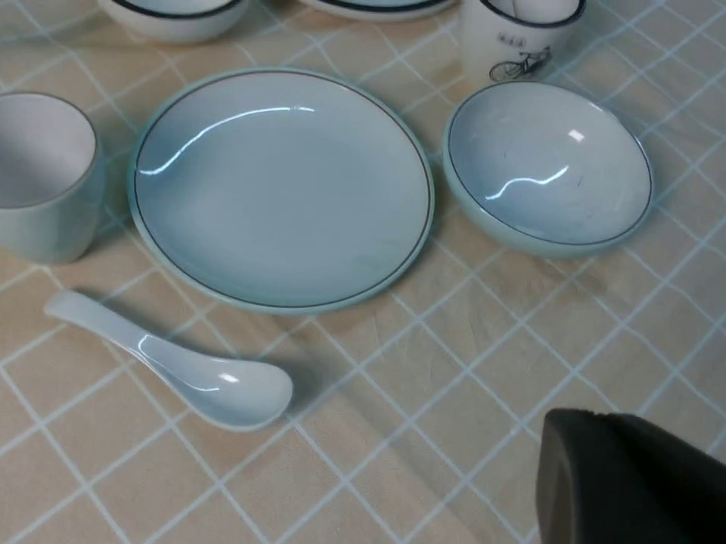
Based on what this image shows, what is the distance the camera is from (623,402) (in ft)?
1.27

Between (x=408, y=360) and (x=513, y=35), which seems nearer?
(x=408, y=360)

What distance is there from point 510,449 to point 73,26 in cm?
39.6

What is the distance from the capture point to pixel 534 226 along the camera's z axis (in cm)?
44.1

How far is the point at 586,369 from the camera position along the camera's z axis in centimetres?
39.4

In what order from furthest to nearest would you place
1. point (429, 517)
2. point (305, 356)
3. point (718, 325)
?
point (718, 325) > point (305, 356) > point (429, 517)

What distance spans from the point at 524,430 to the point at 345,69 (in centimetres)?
27.6

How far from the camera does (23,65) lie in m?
0.44

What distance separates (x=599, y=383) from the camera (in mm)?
391

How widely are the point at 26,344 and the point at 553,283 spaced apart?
0.30 metres

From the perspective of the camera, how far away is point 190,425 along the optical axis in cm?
34.1

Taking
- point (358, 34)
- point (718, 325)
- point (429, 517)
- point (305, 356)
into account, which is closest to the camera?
point (429, 517)

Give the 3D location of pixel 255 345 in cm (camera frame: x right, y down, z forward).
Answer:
(-5.9, 4.0, 36.8)

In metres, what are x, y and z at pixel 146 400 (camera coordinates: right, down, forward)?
(-0.110, 0.065, 0.343)

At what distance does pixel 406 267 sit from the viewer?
38.9 cm

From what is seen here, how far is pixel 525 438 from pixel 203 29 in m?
0.31

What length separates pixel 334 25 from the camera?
50.8 cm

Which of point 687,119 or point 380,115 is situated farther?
point 687,119

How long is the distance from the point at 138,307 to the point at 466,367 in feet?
0.60

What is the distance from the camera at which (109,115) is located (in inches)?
17.03

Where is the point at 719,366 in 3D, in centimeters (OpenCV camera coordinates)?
(20.9, 5.6, 41.0)

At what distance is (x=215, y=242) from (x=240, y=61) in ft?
0.51

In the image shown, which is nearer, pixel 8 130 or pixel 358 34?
pixel 8 130
